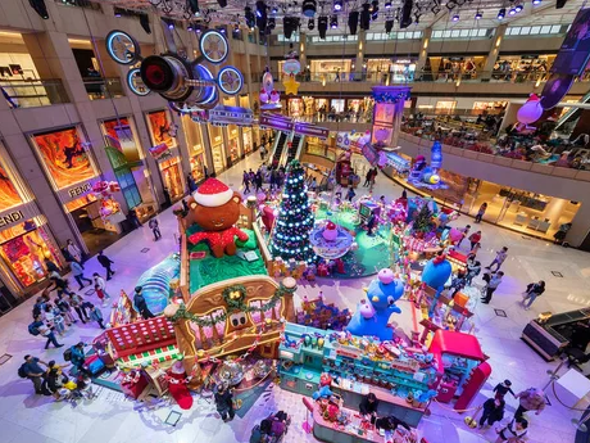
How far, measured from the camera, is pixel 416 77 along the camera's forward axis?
2285cm

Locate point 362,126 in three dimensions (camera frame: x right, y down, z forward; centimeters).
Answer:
(521, -731, 2312)

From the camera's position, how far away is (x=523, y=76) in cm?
2007

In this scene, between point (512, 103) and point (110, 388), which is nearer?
point (110, 388)

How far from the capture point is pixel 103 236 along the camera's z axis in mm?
12691

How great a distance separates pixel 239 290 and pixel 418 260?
24.0 ft

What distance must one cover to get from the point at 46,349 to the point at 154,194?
868 centimetres

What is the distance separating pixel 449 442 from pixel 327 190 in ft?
43.4

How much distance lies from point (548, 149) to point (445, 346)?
39.0 feet

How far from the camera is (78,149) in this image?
429 inches

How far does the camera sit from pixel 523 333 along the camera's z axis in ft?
26.0

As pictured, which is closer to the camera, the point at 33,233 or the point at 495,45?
the point at 33,233

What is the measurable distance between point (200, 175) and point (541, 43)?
26264 millimetres

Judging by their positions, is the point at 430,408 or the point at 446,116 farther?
the point at 446,116

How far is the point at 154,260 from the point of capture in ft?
36.4

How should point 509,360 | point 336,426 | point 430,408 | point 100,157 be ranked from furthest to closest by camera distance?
1. point 100,157
2. point 509,360
3. point 430,408
4. point 336,426

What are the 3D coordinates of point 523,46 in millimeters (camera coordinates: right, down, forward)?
(16946, -12846, 22535)

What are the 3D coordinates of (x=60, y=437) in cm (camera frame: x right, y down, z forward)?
(-463, 427, 543)

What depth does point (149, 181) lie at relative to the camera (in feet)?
46.9

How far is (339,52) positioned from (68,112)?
22.4m

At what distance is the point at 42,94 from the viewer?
9700 mm

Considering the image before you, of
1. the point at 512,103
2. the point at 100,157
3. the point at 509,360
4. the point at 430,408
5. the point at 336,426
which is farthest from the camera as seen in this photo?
the point at 512,103

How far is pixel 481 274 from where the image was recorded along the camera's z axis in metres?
10.6
